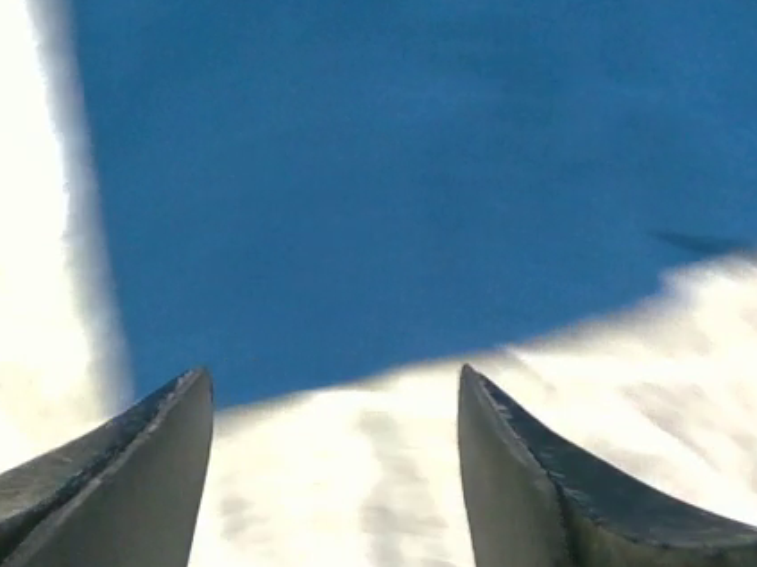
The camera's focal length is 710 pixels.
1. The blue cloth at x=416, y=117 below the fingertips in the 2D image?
no
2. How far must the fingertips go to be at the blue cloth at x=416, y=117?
16.6cm
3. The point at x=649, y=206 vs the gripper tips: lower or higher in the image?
higher
